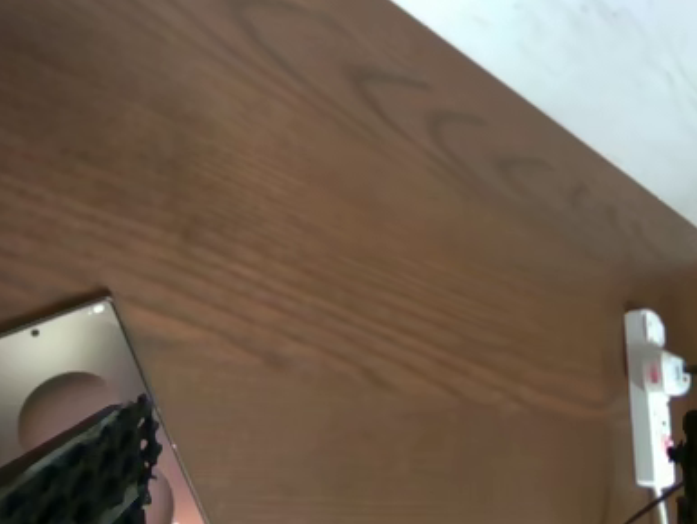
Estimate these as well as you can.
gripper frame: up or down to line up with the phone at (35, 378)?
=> Shift down.
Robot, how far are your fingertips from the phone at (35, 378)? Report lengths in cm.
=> I estimate 27.8 cm.
